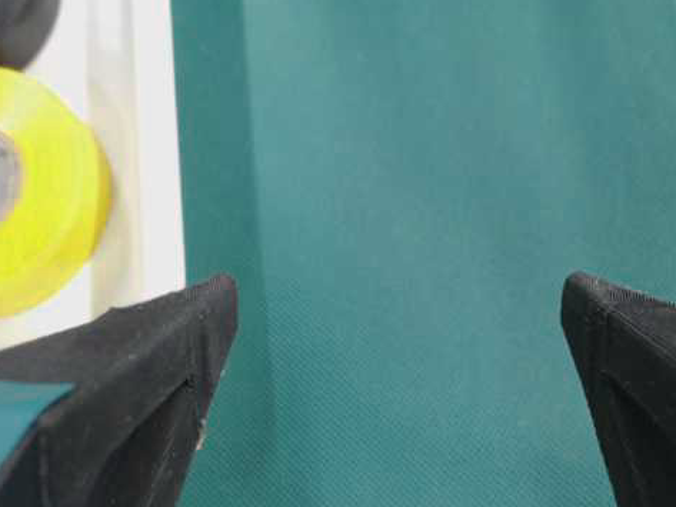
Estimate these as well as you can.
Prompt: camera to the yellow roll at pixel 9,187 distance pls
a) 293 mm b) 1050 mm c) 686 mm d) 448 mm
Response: a)

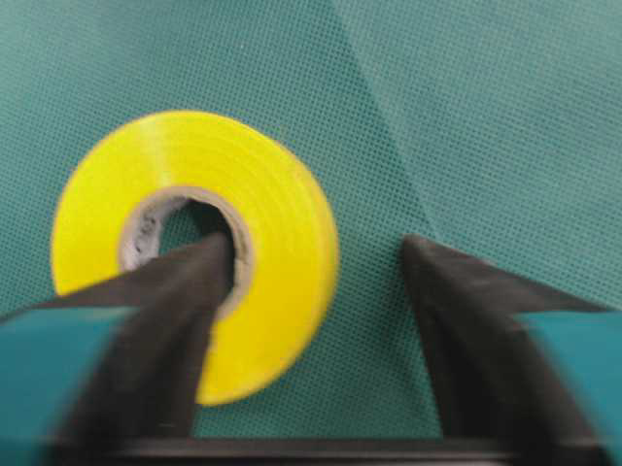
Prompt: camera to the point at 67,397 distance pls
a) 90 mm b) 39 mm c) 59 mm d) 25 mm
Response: a)

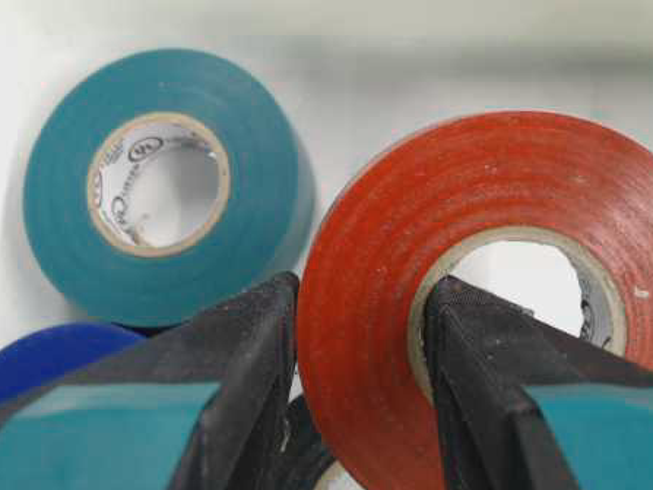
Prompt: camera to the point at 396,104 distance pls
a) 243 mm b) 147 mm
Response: a)

